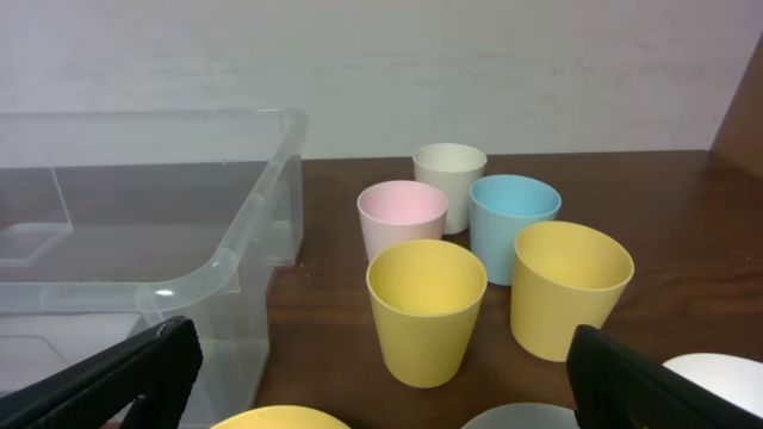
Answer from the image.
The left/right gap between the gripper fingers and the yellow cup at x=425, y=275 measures 3.3 centimetres right.
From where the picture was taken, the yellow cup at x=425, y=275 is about 28.3 centimetres away.
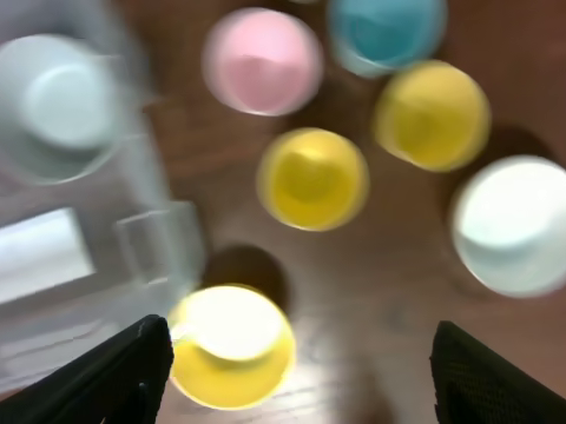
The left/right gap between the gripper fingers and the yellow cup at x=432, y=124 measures 11.2 centimetres right.
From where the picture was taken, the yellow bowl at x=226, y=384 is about 37.8 centimetres away.
